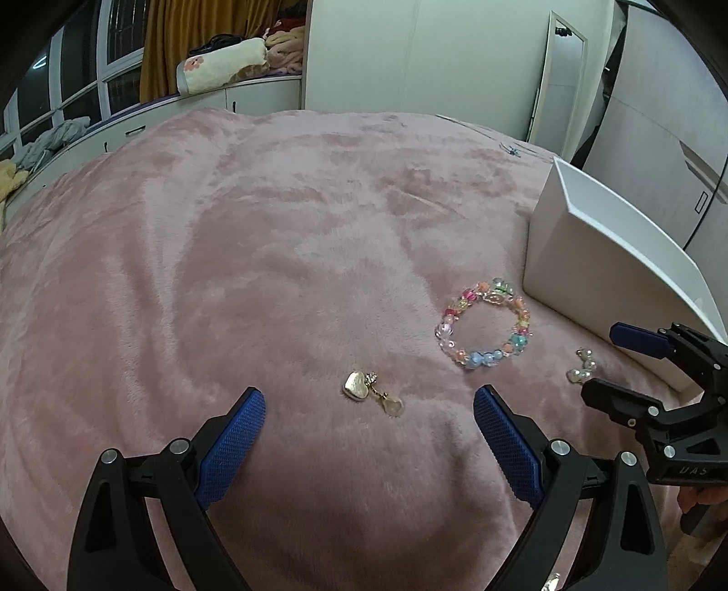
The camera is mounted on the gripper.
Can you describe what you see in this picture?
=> Small pieces of jewellery, including a beaded bracelet, lie on a soft pink cover beside a white box, with black gripper fingers with blue pads in front and another gripper at the right.
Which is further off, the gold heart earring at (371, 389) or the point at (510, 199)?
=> Depth comparison of the gold heart earring at (371, 389) and the point at (510, 199): the farther is the point at (510, 199).
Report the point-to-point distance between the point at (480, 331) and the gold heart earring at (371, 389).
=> The Euclidean distance from the point at (480, 331) to the gold heart earring at (371, 389) measures 0.09 meters.
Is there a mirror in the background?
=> Yes, there is a tall mirror in the background.
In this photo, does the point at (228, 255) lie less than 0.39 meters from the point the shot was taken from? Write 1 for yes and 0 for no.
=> 1
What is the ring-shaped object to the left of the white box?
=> A colourful beaded bracelet
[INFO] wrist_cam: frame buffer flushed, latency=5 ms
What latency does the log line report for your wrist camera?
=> 5 ms
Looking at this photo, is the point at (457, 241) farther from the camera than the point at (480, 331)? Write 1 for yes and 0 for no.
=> 1
